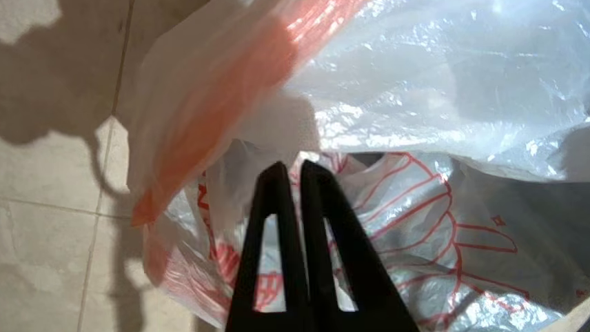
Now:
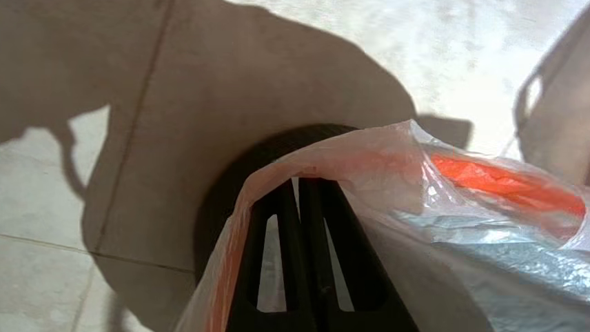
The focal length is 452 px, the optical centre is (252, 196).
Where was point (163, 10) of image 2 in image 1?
[124, 32]
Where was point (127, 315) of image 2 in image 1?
[128, 264]
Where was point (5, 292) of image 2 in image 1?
[34, 248]
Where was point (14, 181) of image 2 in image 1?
[35, 161]
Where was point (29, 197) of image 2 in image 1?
[46, 172]
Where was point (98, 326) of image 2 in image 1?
[105, 275]
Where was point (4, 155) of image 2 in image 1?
[27, 142]
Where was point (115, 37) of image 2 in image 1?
[94, 53]
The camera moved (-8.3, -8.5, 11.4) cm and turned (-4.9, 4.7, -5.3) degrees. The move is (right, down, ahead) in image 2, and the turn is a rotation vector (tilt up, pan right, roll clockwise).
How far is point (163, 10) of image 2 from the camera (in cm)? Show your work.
In image 1: (124, 32)
Lens distortion: small
Without the rotation = (124, 32) rotated by (4.9, -4.7, 5.3) degrees = (96, -32)
Shift in x = 96 - 163 = -67 px
Pixels from centre = 96 - 252 = -156 px
Depth = (focal length · move right - pixels from centre · move ahead) / shift = (452 · (-8.3) - (-156) · 11.4) / (-67) = (-3751.6 - (-1778.4)) / (-67) = -1973.2 / (-67) = 29.5 cm
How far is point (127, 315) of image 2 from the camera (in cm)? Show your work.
In image 1: (128, 264)
Lens distortion: small
Without the rotation = (128, 264) rotated by (4.9, -4.7, 5.3) degrees = (84, 213)
Shift in y = 213 - 315 = -102 px
Pixels from centre = 213 - 196 = 17 px
Depth = (focal length · move down - pixels from centre · move ahead) / shift = (452 · (-8.5) - 17 · 11.4) / (-102) = (-3842 - 193.8) / (-102) = -4035.8 / (-102) = 39.6 cm
